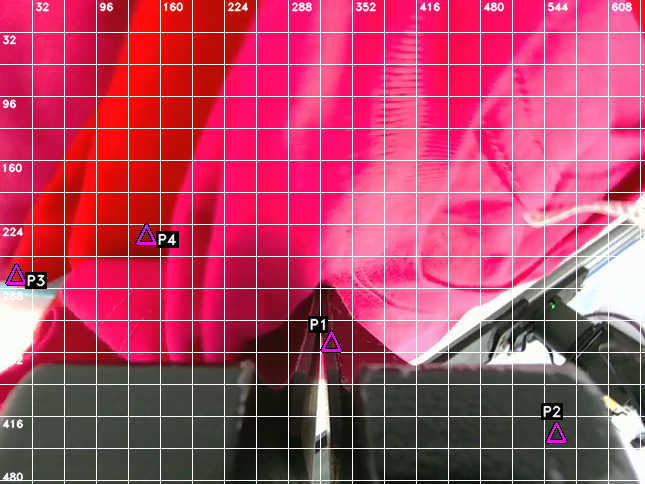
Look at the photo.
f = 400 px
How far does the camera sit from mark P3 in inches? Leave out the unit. 5.6
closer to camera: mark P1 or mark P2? mark P2
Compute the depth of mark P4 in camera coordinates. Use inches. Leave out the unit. 5.3
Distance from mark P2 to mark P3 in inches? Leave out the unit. 6.8
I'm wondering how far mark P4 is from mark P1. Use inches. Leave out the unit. 3.1
